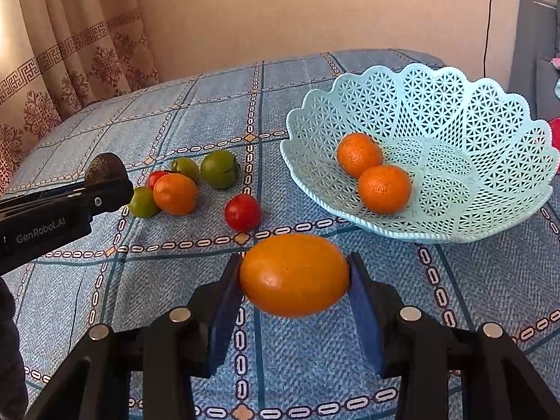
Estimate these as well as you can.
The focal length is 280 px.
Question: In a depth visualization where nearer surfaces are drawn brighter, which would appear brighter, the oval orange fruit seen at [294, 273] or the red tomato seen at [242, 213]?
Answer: The oval orange fruit

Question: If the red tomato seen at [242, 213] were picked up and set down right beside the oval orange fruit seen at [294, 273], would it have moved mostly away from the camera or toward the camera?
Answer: Toward the camera

